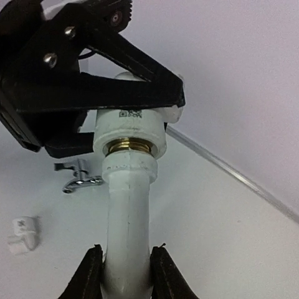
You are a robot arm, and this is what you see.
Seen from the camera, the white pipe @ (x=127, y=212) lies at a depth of 93 millimeters.
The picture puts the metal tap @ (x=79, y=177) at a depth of 401 millimeters.
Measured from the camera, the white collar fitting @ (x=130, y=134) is 106 millimeters away.
